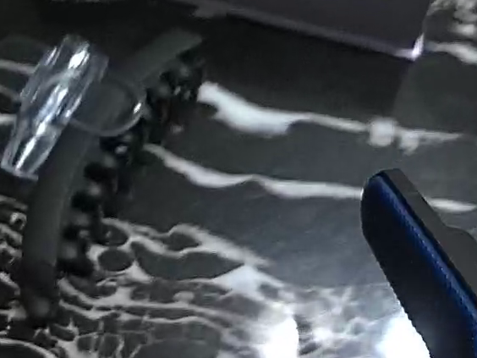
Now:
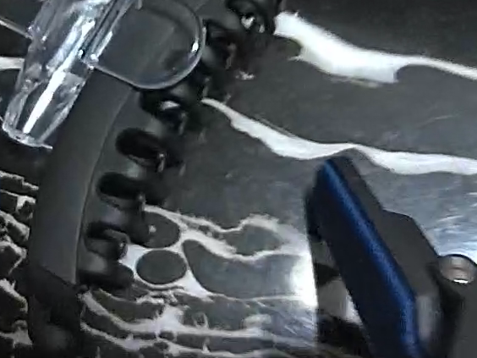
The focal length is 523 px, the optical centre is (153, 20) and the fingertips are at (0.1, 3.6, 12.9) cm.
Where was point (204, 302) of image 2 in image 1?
[145, 284]
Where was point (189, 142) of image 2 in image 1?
[134, 174]
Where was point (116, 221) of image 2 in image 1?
[84, 223]
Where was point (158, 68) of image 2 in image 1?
[113, 122]
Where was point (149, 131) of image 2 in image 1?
[106, 164]
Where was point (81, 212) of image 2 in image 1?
[59, 219]
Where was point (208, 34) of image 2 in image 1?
[148, 98]
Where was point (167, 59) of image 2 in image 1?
[119, 116]
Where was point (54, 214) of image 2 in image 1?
[41, 221]
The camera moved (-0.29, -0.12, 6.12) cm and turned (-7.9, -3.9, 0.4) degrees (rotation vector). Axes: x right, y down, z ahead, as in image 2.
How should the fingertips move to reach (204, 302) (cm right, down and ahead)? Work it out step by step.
Match in image 1: (145, 284)
Lens distortion: significant, but it mostly cancels in the depth
Corrected for the turn = (145, 284) rotated by (7.9, 3.9, -0.4) degrees = (182, 199)
Parallax in y = 199 - 302 = -103 px
Pixels from centre = 199 - 20 = 179 px
Depth = (focal length × move down - pixels from centre × move ahead) / parallax = (523 × (-0.12) - 179 × 6.12) / (-103) = (-62.76 - 1095.48) / (-103) = -1158.24 / (-103) = 11.2 cm
Right of the camera ≈ 1.2 cm
Down from the camera ≈ 6.7 cm
From the fingertips = (right, down, depth) - fingertips = (1.2, 6.7, 11.2) - (0.1, 3.6, 12.9) = (1.1, 3.1, -1.7) cm
Is that point where the fingertips would close? no
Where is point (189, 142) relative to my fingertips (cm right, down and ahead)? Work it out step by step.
Match in image 1: (134, 174)
Lens distortion: too large to triangulate
Depth by eye ≈ 14.0 cm
Right of the camera = (x - centre x) × depth / focal length = (189 - 153) × 14.0 / 523 = 1.0 cm
Down from the camera = (y - centre y) × depth / focal length = (142 - 20) × 14.0 / 523 = 3.3 cm
From the fingertips = (right, down, depth) - fingertips = (1.0, 3.3, 14.0) - (0.1, 3.6, 12.9) = (0.9, -0.3, 1.1) cm
Is that point where the fingertips would close? maybe
